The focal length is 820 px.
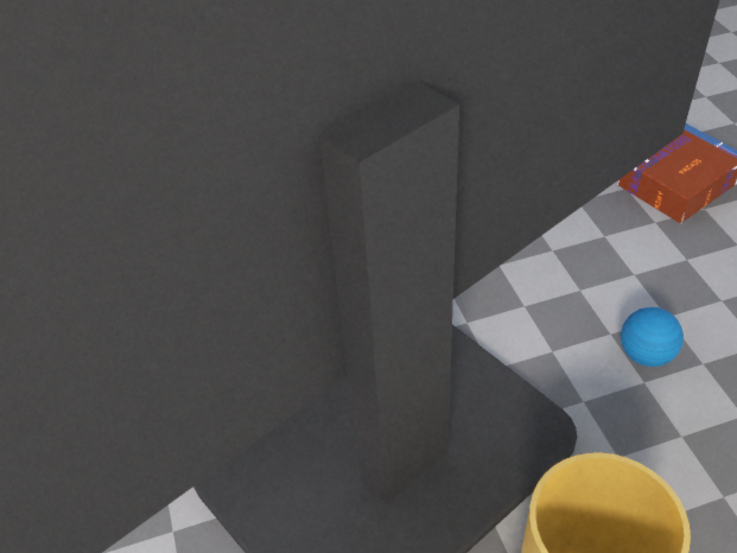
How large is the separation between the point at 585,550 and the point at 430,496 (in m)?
0.099

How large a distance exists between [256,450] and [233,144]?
11.47 inches

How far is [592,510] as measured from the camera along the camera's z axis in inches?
18.17

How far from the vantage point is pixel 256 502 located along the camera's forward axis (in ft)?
1.700

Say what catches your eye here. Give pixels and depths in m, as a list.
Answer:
- monitor [255, 242]: 0.343 m
- ball [652, 336]: 0.559 m
- box [686, 175]: 0.690 m

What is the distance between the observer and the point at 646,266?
0.657 metres

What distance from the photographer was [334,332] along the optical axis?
41.8 centimetres

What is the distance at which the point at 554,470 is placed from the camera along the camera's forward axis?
41.8cm

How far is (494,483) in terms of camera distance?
518 mm

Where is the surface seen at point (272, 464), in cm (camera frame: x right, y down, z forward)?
(-6.3, 12.3, 53.7)

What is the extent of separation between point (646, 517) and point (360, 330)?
189mm

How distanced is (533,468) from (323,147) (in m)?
0.287

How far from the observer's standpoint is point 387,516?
0.506m

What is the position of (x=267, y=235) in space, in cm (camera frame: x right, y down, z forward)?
(-4.2, -1.7, 34.6)

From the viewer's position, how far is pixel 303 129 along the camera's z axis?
327 mm
